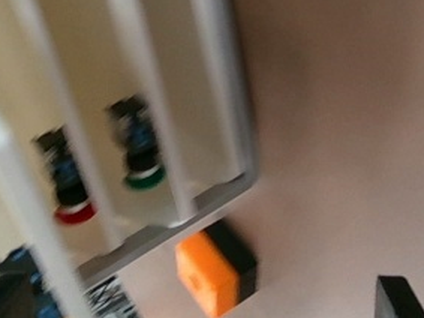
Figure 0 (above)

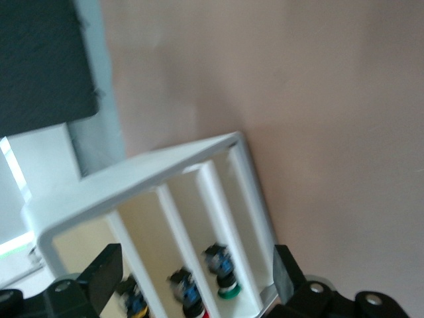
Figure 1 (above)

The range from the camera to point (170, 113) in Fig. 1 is 21 inches.
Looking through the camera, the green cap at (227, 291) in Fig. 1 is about 15 inches away.
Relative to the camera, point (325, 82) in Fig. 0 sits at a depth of 16 inches.
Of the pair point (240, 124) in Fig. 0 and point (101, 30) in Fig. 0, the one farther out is point (240, 124) in Fig. 0.
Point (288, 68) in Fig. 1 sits 12 inches from the camera.
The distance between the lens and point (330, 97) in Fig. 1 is 11 inches.
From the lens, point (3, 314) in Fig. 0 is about 6 inches away.
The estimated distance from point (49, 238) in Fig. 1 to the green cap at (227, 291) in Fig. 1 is 10 inches.
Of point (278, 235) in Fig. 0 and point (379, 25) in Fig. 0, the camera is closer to point (379, 25) in Fig. 0.
